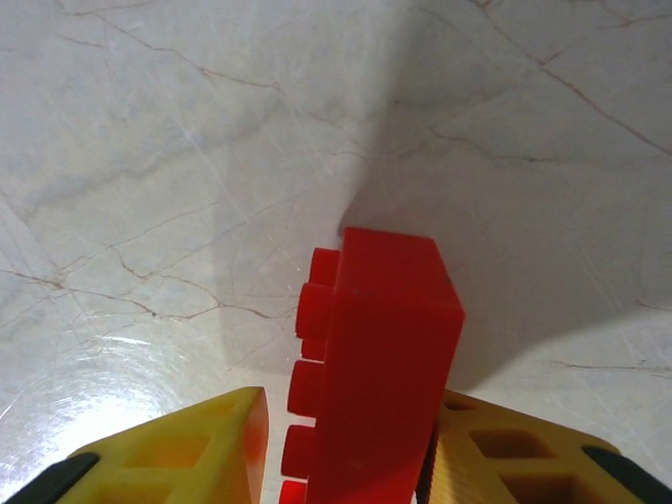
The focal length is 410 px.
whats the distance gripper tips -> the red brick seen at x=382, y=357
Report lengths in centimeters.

3.7

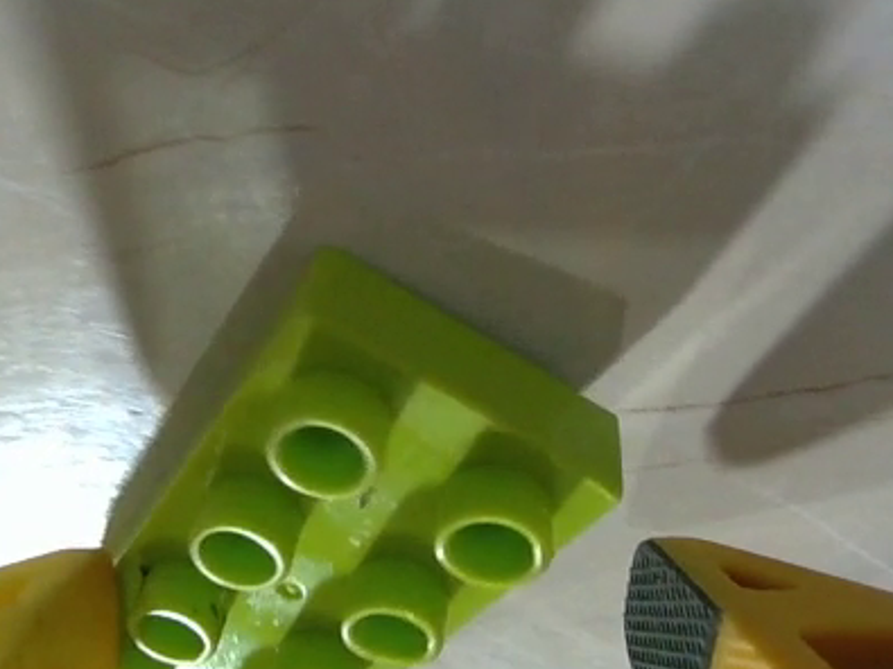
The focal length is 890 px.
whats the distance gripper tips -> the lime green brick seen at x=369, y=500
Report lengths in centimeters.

1.6

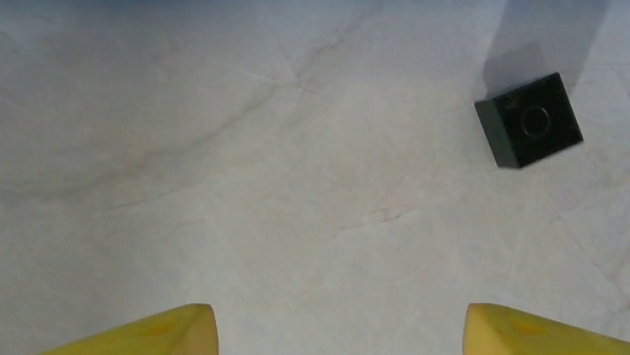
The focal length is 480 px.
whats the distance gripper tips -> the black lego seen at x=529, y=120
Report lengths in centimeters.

13.8

